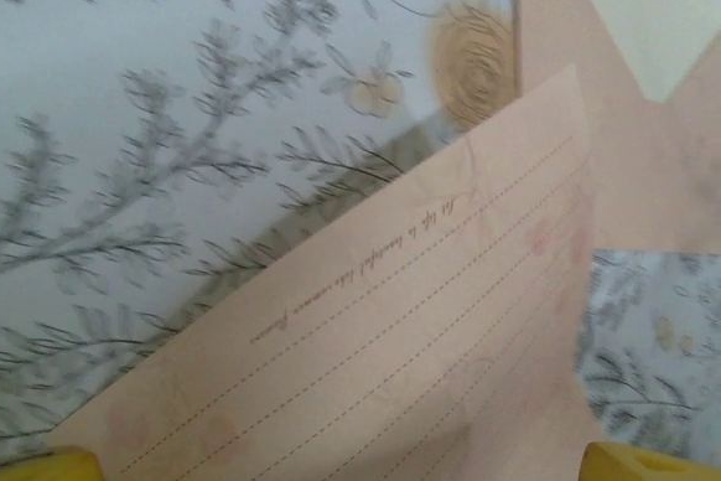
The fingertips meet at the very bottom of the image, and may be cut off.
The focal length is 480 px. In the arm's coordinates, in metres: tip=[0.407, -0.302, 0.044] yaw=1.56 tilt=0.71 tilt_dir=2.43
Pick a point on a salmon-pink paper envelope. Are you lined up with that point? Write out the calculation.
Salmon-pink paper envelope: at (659, 159)
Spot straight below the gripper: (291, 449)
Error right in the image ≈ 0.166 m
Error up in the image ≈ 0.096 m
Image right, in the arm's axes = (cos(yaw), sin(yaw)) = (cos(1.56), sin(1.56)) = (0.011, 1.000)
Image up, in the arm's axes = (-sin(yaw), cos(yaw)) = (-1.000, 0.011)
Move = error right × image right + error up × image up = 0.166 × (0.011, 1.000) + 0.096 × (-1.000, 0.011) = (-0.094, 0.167) m
Target = tip + move = (0.407, -0.302) + (-0.094, 0.167) = (0.313, -0.135) m
Length of the move = √((-0.094)² + 0.167²) = 0.192 m
Lined up (within 0.02 m)? 0.192 ≥ 0.02, so no
